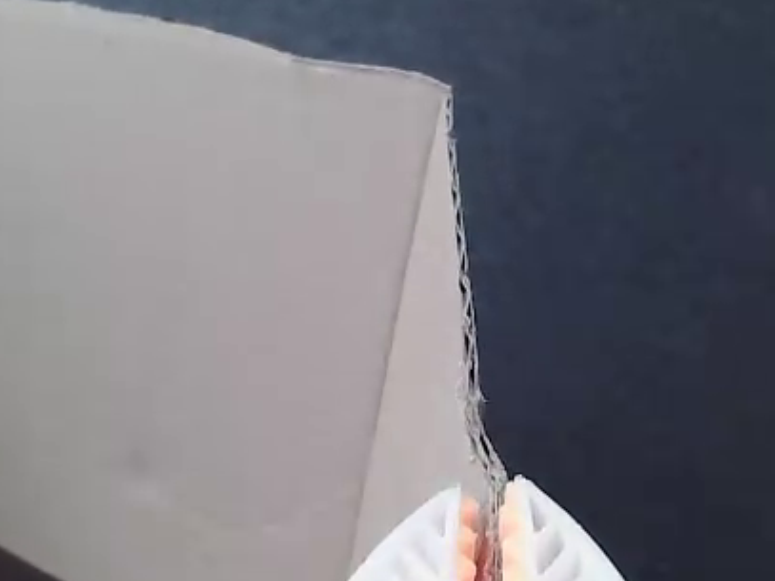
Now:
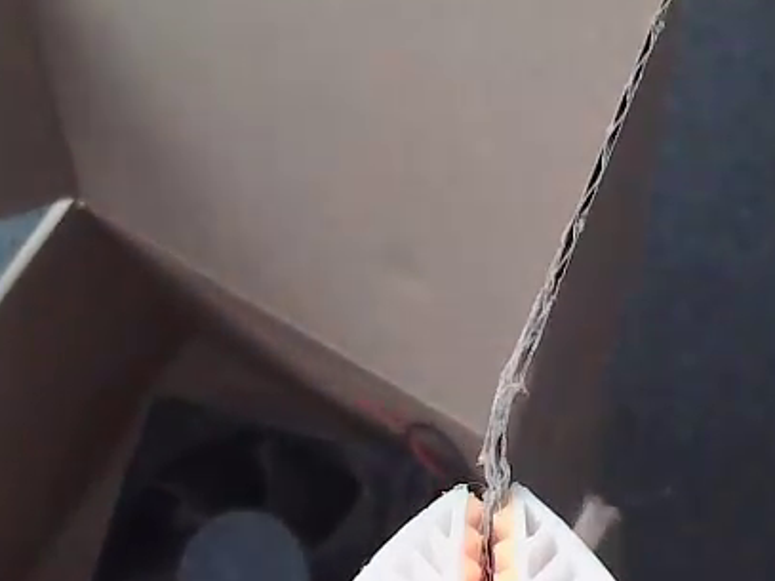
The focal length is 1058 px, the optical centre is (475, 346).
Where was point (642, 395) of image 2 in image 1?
hidden
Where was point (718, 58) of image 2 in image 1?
[489, 136]
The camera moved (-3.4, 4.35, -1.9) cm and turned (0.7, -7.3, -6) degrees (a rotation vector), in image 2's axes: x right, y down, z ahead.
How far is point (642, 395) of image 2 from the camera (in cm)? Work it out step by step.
Same point in image 1: hidden, so can't triangulate
Depth ≈ 32.1 cm
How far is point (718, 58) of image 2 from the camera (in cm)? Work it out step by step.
Same point in image 1: (489, 136)
Lens distortion: too large to triangulate
Depth ≈ 37.3 cm
